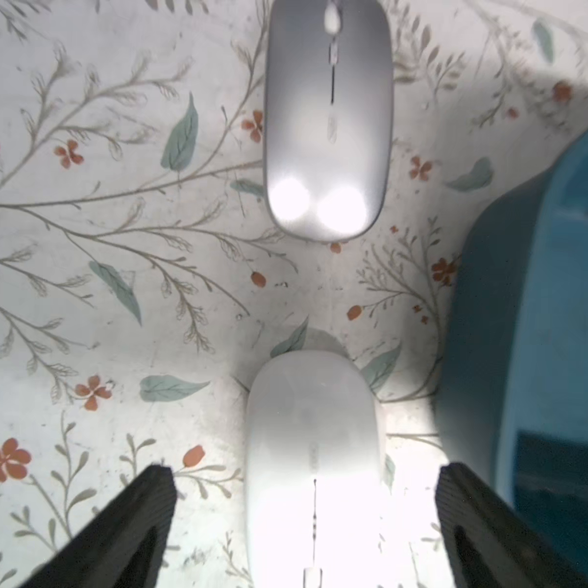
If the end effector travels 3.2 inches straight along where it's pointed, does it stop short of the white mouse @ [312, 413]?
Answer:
no
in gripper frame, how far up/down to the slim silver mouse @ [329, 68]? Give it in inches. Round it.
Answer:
4 up
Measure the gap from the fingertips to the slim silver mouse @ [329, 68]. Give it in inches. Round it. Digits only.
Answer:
6
